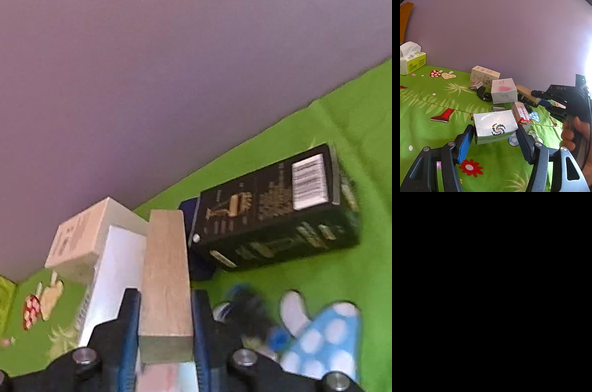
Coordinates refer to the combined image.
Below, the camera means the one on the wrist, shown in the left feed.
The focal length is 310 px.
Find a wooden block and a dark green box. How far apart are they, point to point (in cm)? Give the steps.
Wooden block: at (166, 280), depth ≈ 12.8 cm
Dark green box: at (278, 211), depth ≈ 13.9 cm
Offset in the image plane ≈ 6.0 cm
Depth offset = 13.9 - 12.8 = 1.1 cm
Straight-line distance = √(offset in the image plane² + depth offset²) = √(6.0² + 1.1²) = 6.1 cm
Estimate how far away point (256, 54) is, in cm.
18.5
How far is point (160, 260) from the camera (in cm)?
14.2
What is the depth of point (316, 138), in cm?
18.9
